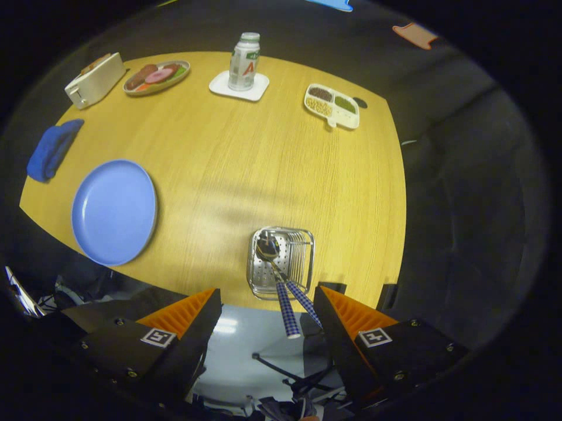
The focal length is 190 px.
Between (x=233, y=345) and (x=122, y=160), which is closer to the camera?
(x=122, y=160)

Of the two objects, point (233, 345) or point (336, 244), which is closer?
point (336, 244)

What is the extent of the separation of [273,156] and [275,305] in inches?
12.11

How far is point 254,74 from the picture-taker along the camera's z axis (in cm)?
31.6

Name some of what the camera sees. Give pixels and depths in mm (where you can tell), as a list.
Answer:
- wooden table (243, 169): 323 mm
- fork (301, 297)
- round blue plate (114, 211): 241 mm
- cream toaster (95, 80)
- wire cutlery holder (283, 262)
- soft blue cloth (52, 149)

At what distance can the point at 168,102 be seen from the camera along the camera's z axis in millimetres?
312

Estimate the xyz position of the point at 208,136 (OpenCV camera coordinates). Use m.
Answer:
(-0.140, -0.166, 0.321)

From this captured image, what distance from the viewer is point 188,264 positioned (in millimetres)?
268

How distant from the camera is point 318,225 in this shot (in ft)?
1.091

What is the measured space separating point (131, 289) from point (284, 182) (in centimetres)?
94.3

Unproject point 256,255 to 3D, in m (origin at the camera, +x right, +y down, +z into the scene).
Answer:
(-0.039, 0.081, 0.290)

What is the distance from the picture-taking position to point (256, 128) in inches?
13.68

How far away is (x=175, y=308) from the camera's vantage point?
3.61 inches

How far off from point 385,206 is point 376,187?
0.052m

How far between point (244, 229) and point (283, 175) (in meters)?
0.131

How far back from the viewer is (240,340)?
0.726 meters

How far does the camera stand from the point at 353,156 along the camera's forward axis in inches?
15.29
